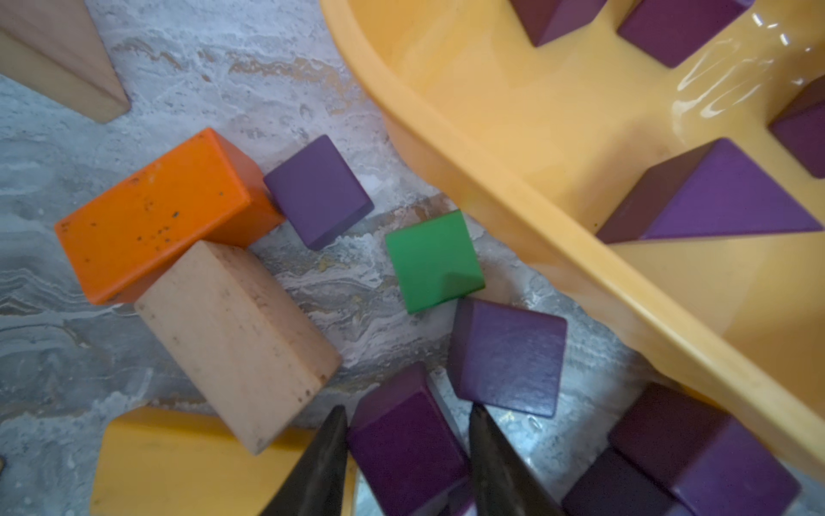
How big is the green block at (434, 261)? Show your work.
Real size ≈ 3.0 cm
Edges: (396, 274), (473, 249)
Size in the image = √((473 − 396)² + (274 − 249)²) = 81 px
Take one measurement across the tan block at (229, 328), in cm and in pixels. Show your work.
Real size ≈ 5.8 cm
Edges: (174, 264), (300, 410)
Size in the image = √((300 − 174)² + (410 − 264)²) = 193 px
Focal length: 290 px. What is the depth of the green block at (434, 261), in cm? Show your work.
Distance from the camera = focal length × real size ÷ size in the image = 290 × 3.0 ÷ 81 = 10.7 cm
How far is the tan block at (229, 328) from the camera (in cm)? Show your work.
Distance from the camera = focal length × real size ÷ size in the image = 290 × 5.8 ÷ 193 = 8.7 cm
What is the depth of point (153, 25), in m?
0.130
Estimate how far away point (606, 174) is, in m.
0.120
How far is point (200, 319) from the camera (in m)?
0.090
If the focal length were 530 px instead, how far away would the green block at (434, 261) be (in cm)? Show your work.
Distance from the camera = focal length × real size ÷ size in the image = 530 × 3.0 ÷ 81 = 19.6 cm
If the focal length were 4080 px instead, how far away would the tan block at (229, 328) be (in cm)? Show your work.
Distance from the camera = focal length × real size ÷ size in the image = 4080 × 5.8 ÷ 193 = 122.6 cm
